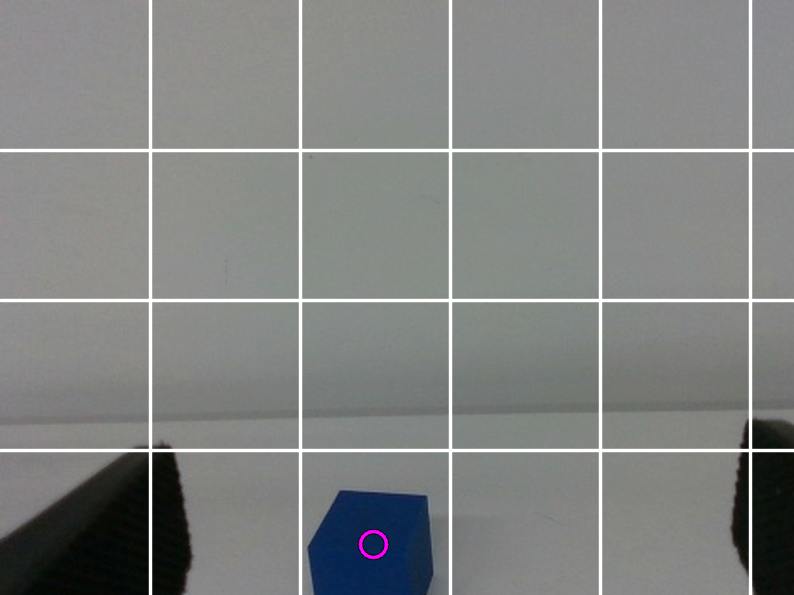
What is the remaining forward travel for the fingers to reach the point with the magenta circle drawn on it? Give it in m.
0.21 m
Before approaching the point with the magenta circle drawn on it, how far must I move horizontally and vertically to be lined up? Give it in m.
left: 0.04 m, down: 0.17 m
